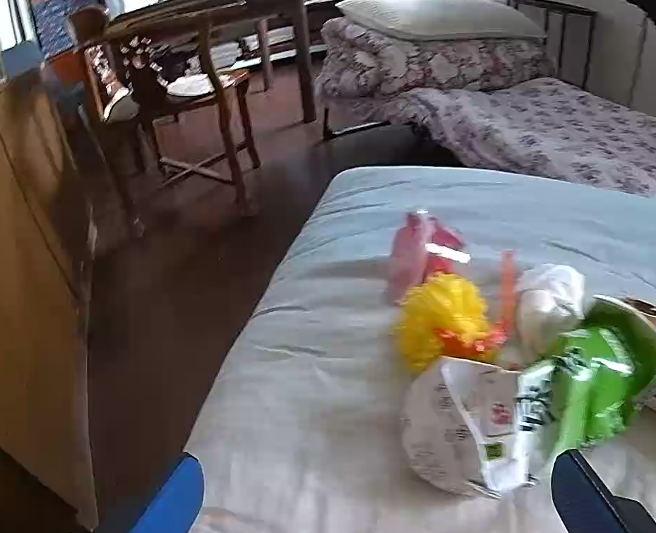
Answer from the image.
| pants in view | NO |
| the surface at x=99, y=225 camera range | 1543 millimetres |
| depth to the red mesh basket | no red mesh basket in view |
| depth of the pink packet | 219 millimetres |
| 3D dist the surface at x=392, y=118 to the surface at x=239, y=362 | 1151 millimetres |
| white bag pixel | x=455, y=426 |
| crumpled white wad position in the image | x=549, y=298 |
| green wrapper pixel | x=597, y=389 |
